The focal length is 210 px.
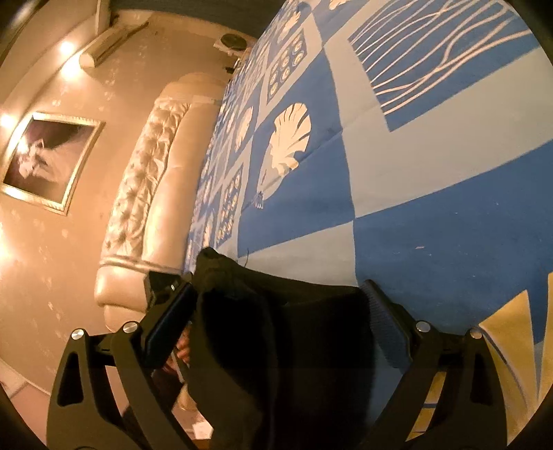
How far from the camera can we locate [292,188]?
204 millimetres

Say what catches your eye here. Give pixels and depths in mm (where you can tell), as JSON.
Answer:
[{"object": "tufted cream headboard", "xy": [145, 193], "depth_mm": 1138}, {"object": "bedspread", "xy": [431, 193], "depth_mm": 80}, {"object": "pants", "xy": [241, 332]}]

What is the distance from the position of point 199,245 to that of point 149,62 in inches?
89.35

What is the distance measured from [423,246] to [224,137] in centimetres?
85.5

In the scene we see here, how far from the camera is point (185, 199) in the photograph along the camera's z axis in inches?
46.89

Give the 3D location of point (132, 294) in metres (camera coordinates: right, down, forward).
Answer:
(-0.780, 0.375, 0.923)

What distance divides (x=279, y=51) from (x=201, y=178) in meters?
0.946

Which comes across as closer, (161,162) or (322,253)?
(322,253)

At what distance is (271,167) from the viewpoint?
265 millimetres

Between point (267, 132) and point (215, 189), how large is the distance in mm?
407

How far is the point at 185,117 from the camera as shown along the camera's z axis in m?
1.324

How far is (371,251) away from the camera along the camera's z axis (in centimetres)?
10.9

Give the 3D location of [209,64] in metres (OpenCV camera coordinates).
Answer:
(-0.727, -1.740, 1.757)

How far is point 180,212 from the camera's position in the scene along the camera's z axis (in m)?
1.160

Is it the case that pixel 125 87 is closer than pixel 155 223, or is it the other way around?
pixel 155 223

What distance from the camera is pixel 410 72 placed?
0.298 feet

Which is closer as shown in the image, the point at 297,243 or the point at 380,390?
the point at 380,390

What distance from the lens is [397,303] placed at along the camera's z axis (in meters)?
0.086
